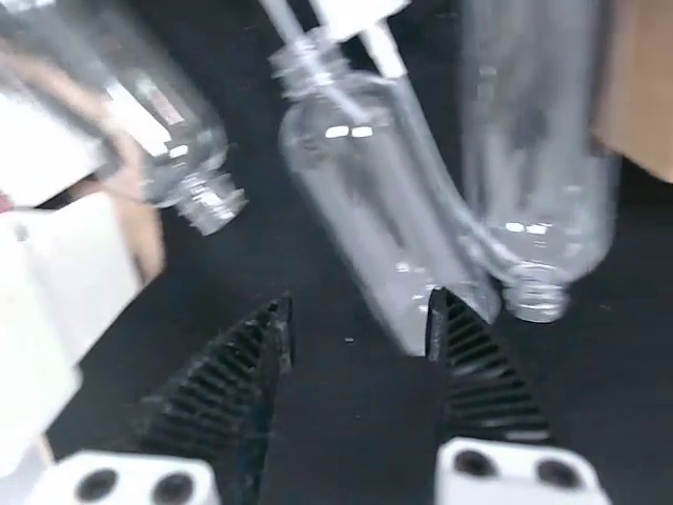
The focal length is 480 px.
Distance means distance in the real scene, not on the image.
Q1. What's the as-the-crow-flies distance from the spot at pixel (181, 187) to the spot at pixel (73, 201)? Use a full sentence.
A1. The 3D distance between the spot at pixel (181, 187) and the spot at pixel (73, 201) comes to 4.8 cm.

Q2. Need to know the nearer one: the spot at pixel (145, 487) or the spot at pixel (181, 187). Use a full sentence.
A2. Of the spot at pixel (145, 487) and the spot at pixel (181, 187), nearest the camera position is the spot at pixel (145, 487).

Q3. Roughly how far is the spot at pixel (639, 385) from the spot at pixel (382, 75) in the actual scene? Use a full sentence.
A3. Taking depth into account, the spot at pixel (639, 385) and the spot at pixel (382, 75) are 17.9 cm apart.

